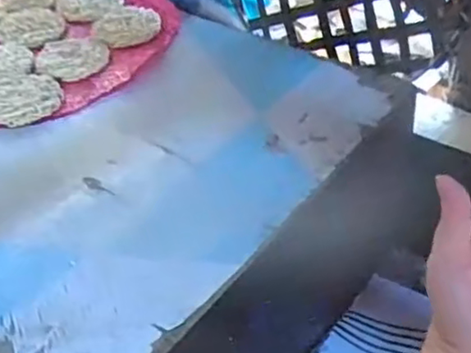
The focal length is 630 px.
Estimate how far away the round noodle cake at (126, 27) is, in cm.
74.4
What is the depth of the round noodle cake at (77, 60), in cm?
69.8
